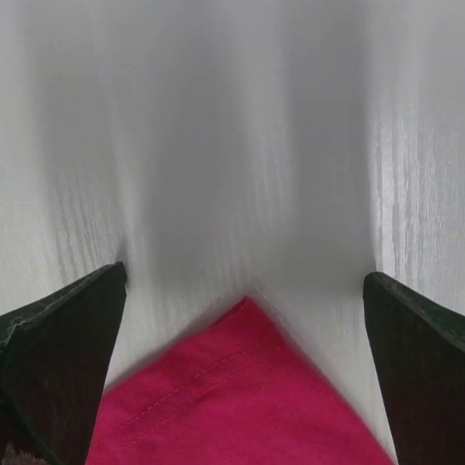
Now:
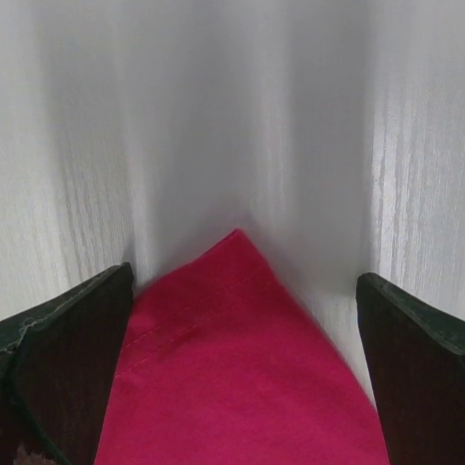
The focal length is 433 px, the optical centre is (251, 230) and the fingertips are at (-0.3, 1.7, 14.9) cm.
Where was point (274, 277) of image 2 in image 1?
[285, 342]
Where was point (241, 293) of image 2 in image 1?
[254, 357]
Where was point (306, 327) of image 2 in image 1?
[319, 385]
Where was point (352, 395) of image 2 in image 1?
[366, 444]
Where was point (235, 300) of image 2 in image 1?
[248, 363]
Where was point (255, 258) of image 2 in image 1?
[266, 325]
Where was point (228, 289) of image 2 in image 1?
[240, 354]
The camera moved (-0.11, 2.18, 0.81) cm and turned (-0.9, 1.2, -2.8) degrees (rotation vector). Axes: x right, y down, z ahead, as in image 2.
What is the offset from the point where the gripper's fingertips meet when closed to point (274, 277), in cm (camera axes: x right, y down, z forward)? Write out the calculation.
Same point in image 1: (285, 342)
Lens distortion: small
Corrected for the turn = (285, 342) rotated by (0.9, -1.2, 2.8) degrees = (270, 336)
Shift in y = 336 - 277 = 59 px
Pixels from centre = 336 - 230 = 106 px
Depth = (focal length * move down - pixels from centre * move ahead) / shift = (433 * 2.18 - 106 * 0.81) / 59 = (943.94 - 85.86) / 59 = 858.08 / 59 = 14.5 cm
Right of the camera = (x - centre x) * depth / focal length = (274 - 251) * 14.5 / 433 = 0.8 cm
Down from the camera = (y - centre y) * depth / focal length = (277 - 230) * 14.5 / 433 = 1.6 cm
From the fingertips = (right, down, depth) - fingertips = (0.8, 1.6, 14.5) - (-0.3, 1.7, 14.9) = (1.1, -0.1, -0.4) cm
Between the fingers? yes
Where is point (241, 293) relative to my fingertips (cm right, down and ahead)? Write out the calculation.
Same point in image 1: (254, 357)
Lens distortion: small
Corrected for the turn = (254, 357) rotated by (0.9, -1.2, 2.8) degrees = (239, 349)
Shift in y = 349 - 293 = 56 px
Pixels from centre = 349 - 230 = 119 px
Depth = (focal length * move down - pixels from centre * move ahead) / shift = (433 * 2.18 - 119 * 0.81) / 56 = (943.94 - 96.39) / 56 = 847.55 / 56 = 15.1 cm
Right of the camera = (x - centre x) * depth / focal length = (241 - 251) * 15.1 / 433 = -0.3 cm
Down from the camera = (y - centre y) * depth / focal length = (293 - 230) * 15.1 / 433 = 2.2 cm
From the fingertips = (right, down, depth) - fingertips = (-0.3, 2.2, 15.1) - (-0.3, 1.7, 14.9) = (0.0, 0.5, 0.2) cm
Between the fingers? yes
